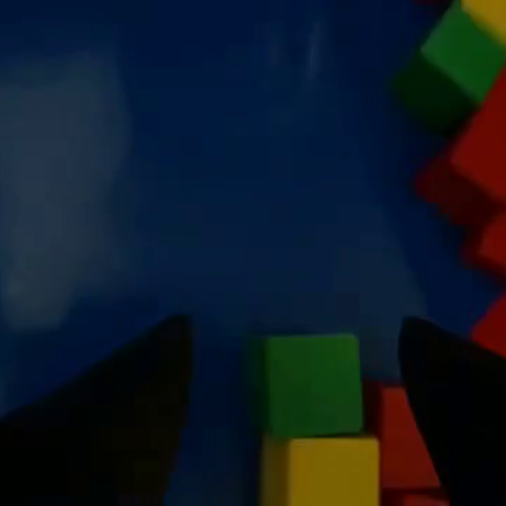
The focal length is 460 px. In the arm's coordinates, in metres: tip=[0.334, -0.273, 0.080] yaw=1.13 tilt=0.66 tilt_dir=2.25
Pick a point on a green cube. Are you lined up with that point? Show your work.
Green cube: at (312, 383)
Spot straight below the gripper: (263, 336)
Error right in the image ≈ 0.012 m
Error up in the image ≈ -0.013 m
Image right, in the arm's axes = (cos(yaw), sin(yaw)) = (cos(1.13), sin(1.13)) = (0.427, 0.904)
Image up, in the arm's axes = (-sin(yaw), cos(yaw)) = (-0.904, 0.427)
Move = error right × image right + error up × image up = 0.012 × (0.427, 0.904) + (-0.013) × (-0.904, 0.427) = (0.017, 0.005) m
Goal = tip + move = (0.334, -0.273) + (0.017, 0.005) = (0.351, -0.268) m
Length of the move = √(0.017² + 0.005²) = 0.018 m
Lined up (within 0.02 m)? 0.018 < 0.02, so yes
